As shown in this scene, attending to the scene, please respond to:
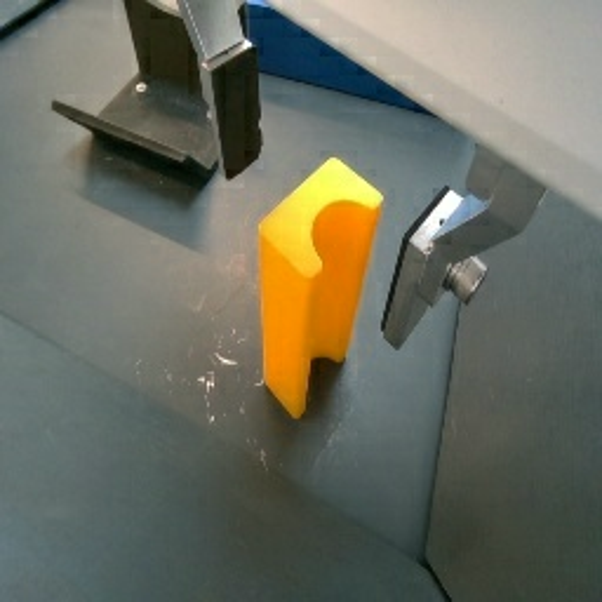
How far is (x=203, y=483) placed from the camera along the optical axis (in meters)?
0.17

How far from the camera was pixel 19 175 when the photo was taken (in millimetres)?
298

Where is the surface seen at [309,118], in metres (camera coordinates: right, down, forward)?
(0.014, -0.129, 0.344)

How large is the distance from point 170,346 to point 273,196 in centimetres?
12.3

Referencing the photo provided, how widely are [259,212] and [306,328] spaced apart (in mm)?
148

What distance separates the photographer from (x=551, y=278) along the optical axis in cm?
20.4

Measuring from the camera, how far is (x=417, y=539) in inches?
7.40

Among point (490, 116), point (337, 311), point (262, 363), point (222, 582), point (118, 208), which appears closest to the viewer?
point (490, 116)

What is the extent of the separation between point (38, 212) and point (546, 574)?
1.148ft

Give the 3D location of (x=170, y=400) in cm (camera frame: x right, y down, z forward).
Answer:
(-7.3, 4.4, 21.6)

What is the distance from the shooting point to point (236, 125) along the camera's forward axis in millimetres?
161

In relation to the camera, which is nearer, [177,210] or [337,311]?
[337,311]

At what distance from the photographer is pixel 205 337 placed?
237 mm

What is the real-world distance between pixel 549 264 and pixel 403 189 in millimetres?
123

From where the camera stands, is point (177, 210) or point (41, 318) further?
point (177, 210)

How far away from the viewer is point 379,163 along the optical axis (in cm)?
32.0

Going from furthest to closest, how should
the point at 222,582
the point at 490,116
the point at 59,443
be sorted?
the point at 59,443 → the point at 222,582 → the point at 490,116

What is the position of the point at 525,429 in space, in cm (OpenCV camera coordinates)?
(11.0, 4.6, 17.2)

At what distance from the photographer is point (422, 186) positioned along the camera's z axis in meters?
0.31

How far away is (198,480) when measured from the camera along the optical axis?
168 mm

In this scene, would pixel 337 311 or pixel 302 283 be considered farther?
pixel 337 311

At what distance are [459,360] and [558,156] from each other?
0.577 ft

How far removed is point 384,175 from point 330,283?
15.5cm
